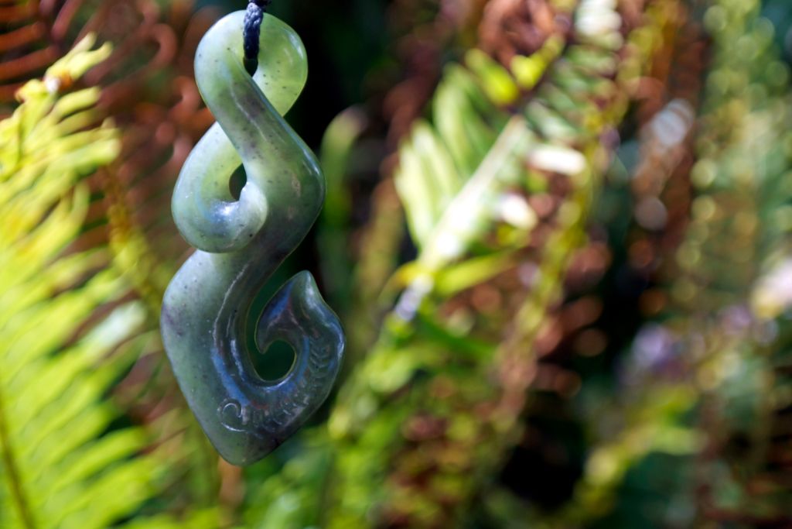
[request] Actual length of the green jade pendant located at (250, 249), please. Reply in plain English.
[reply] It comes to about 6.9 cm.
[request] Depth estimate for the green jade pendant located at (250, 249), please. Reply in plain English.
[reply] 20.3 cm from the camera.
